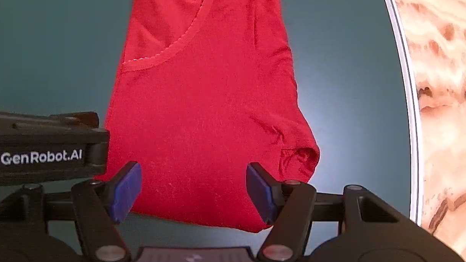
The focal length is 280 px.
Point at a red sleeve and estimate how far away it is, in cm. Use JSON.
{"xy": [291, 129], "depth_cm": 24.2}
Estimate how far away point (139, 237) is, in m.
0.24
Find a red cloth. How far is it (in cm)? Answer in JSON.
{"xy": [204, 99], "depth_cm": 25.2}
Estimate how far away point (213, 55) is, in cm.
26.5
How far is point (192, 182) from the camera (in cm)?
22.6
